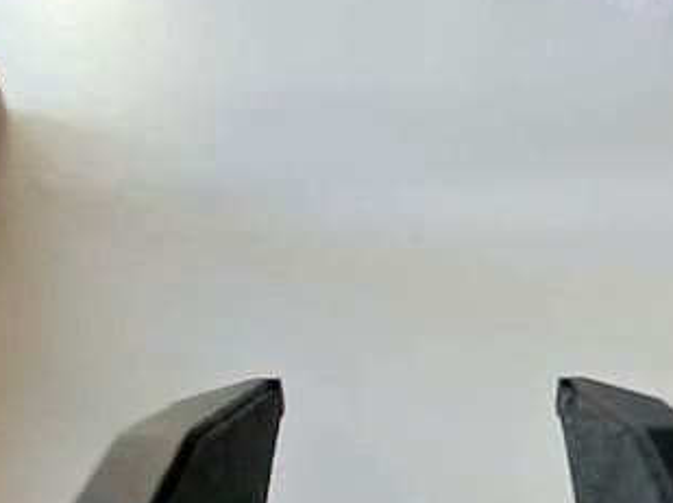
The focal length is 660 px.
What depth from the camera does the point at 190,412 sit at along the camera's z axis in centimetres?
8.3

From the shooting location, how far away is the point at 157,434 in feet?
0.25

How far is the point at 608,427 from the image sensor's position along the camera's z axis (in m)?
0.07

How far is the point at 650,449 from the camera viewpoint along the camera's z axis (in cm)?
6.4
